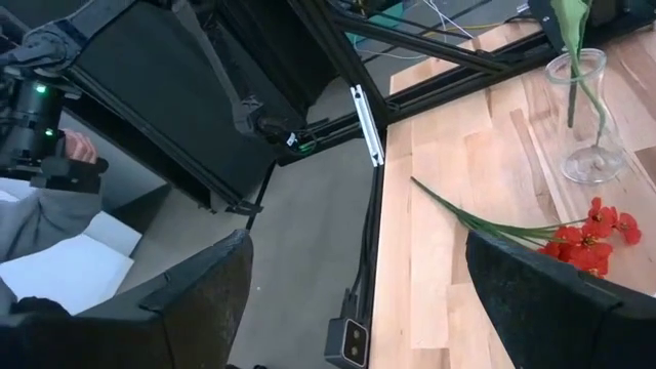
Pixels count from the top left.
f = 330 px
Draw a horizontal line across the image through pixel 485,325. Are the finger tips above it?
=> yes
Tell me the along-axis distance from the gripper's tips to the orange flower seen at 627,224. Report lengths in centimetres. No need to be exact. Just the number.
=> 19
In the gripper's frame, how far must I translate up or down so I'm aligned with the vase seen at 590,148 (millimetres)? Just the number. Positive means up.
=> -40
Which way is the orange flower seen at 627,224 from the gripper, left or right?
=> right
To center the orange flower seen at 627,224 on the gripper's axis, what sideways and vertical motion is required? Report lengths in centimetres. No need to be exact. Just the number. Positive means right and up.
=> 28, -9
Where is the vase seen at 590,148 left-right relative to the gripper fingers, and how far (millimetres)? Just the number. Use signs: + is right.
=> 293
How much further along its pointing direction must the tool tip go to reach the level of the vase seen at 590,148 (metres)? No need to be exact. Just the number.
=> 0.28
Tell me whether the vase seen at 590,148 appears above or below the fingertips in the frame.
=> above
